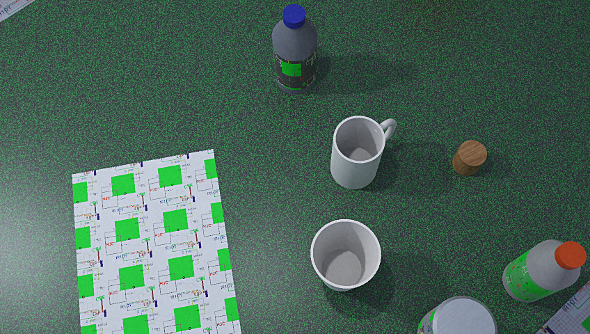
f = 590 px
The camera is separated from the bottle at x=295, y=51 by 80.8 centimeters.
The depth at point x=74, y=199 is 86.0 centimeters.
The distance between the camera and the cylinder at x=469, y=158 comes out to 83.1 centimeters.
In camera coordinates, the cup at x=345, y=254 has a depth of 82.0 centimeters.
Comparing point x=209, y=40 and point x=230, y=305, the smaller distance from the camera belongs to point x=230, y=305.
